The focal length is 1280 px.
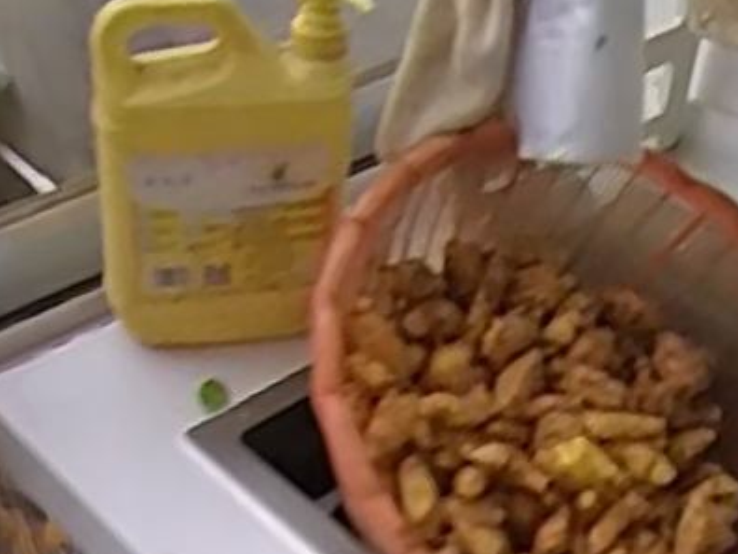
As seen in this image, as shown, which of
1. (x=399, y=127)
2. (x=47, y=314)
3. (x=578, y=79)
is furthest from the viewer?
(x=47, y=314)

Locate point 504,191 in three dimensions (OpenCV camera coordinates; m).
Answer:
(0.094, -0.060, 0.891)

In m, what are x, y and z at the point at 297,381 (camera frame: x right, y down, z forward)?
(-0.044, 0.064, 0.779)

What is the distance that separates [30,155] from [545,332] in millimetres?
1480

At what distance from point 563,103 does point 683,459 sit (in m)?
0.256

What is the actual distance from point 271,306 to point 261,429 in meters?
0.083

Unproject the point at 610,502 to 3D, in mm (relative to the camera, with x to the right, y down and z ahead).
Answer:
(140, 131, 746)

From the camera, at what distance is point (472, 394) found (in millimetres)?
745

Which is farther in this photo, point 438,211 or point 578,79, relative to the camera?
point 438,211

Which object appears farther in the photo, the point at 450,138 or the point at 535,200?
the point at 535,200

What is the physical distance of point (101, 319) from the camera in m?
0.820

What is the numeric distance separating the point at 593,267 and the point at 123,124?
1.135 ft

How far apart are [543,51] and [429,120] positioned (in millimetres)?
85

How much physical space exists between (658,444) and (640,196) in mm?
166

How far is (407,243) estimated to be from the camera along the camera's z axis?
80.6 centimetres

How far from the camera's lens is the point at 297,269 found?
783mm

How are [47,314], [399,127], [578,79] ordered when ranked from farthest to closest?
[47,314], [399,127], [578,79]

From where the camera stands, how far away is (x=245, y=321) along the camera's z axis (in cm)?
79.2

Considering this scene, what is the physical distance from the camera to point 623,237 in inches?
34.26

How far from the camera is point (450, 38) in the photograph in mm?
741

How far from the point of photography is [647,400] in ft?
2.631

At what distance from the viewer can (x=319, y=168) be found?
0.741 m

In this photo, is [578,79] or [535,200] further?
[535,200]
